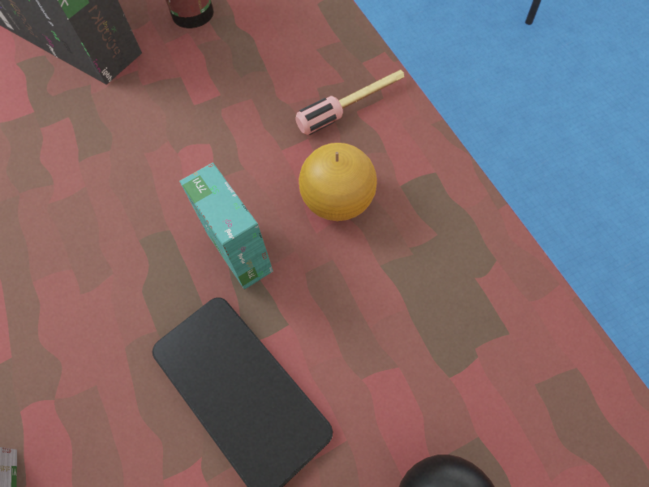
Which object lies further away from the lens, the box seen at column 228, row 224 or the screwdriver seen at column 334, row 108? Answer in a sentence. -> Out of the box seen at column 228, row 224 and the screwdriver seen at column 334, row 108, the one further from the camera is the screwdriver.
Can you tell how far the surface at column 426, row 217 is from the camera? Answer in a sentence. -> Along the camera's viewing axis, the surface at column 426, row 217 is 45.0 centimeters out.
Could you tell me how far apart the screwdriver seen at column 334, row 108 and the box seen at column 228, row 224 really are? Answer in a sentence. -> The box seen at column 228, row 224 lies at a distance from the screwdriver seen at column 334, row 108 of about 19.1 centimeters.
